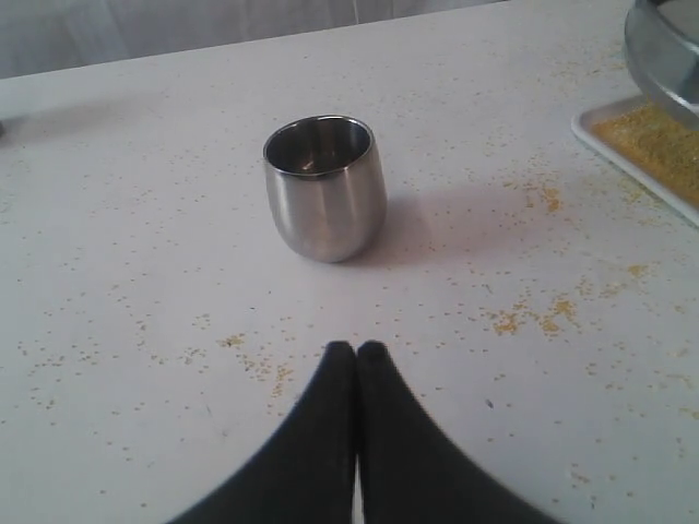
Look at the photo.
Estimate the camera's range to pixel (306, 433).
8.0 centimeters
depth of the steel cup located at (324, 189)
30.5 centimeters
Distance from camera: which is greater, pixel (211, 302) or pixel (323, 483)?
Pixel (211, 302)
